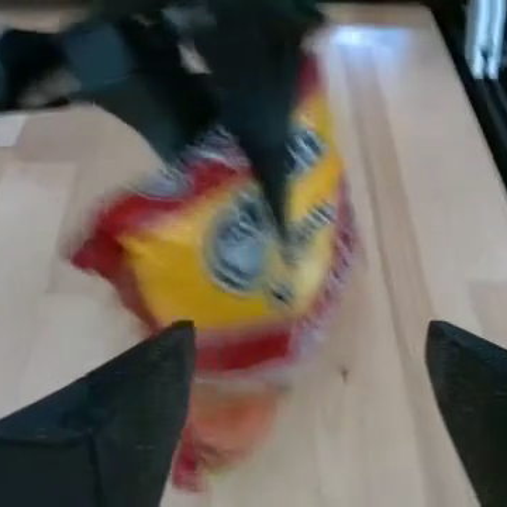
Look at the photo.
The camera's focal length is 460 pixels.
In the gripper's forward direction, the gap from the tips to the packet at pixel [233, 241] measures 4.6cm.
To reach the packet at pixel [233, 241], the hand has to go left.
